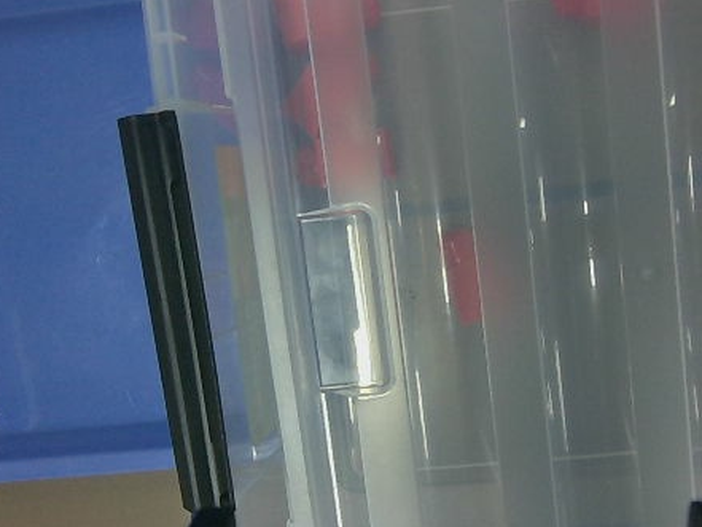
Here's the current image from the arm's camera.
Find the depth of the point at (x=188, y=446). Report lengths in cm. 33 centimetres
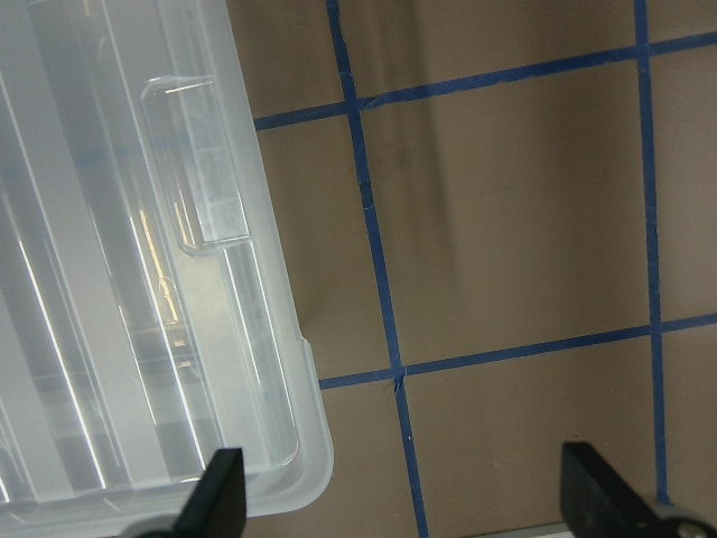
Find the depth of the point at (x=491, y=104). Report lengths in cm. 43 centimetres
